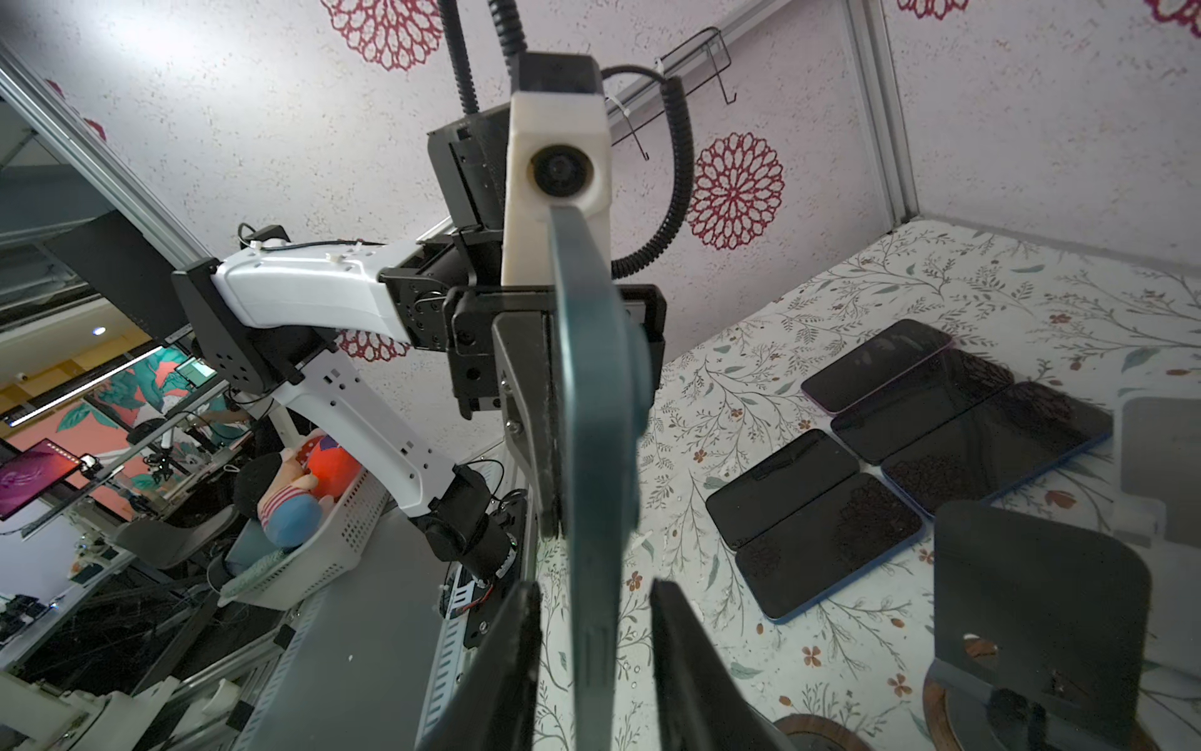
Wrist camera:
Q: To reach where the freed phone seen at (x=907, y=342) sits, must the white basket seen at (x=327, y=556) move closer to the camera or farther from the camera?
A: Closer.
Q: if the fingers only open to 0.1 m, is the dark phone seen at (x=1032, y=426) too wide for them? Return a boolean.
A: False
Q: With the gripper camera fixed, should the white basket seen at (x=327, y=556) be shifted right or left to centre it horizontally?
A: Right.
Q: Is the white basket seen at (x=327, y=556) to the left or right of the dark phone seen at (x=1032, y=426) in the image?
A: Left.
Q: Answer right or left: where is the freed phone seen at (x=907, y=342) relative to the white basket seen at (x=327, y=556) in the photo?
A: Right.
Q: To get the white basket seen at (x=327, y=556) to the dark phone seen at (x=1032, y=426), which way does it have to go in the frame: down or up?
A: Up.
